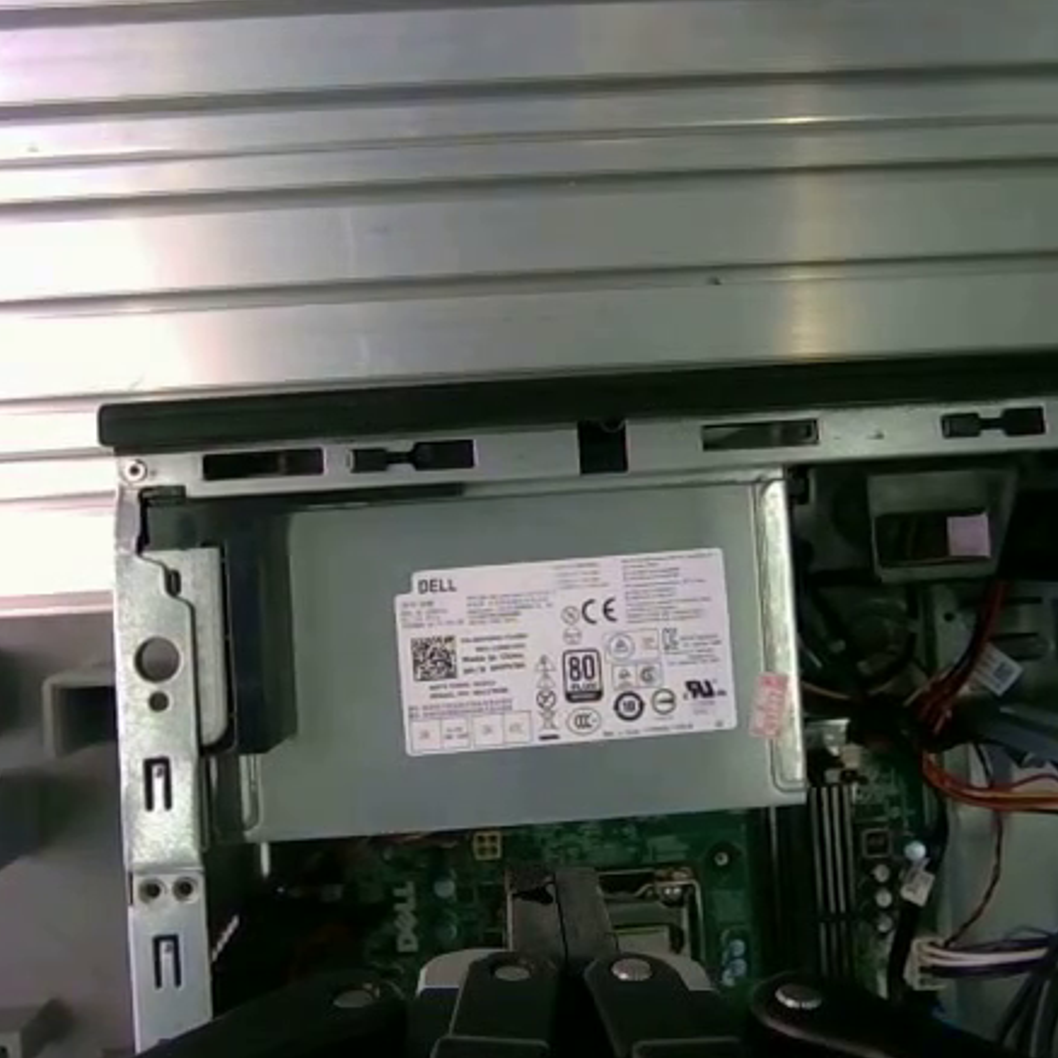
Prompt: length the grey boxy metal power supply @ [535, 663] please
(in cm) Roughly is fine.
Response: 11

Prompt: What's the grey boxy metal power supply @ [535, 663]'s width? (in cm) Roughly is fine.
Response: 7

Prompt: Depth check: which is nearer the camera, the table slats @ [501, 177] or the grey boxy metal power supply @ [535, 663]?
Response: grey boxy metal power supply

